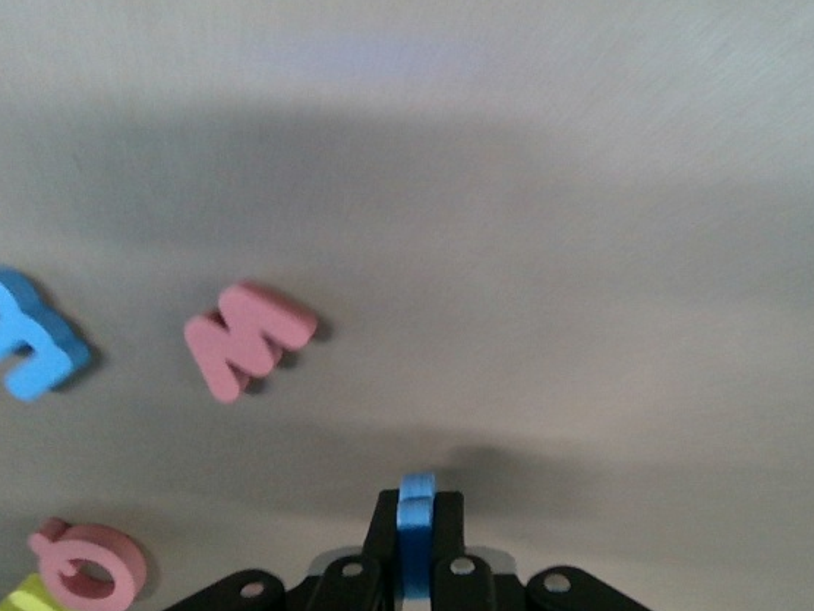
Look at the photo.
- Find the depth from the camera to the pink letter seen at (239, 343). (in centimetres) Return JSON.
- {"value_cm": 15.5}
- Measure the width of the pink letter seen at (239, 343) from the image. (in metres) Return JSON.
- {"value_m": 0.032}
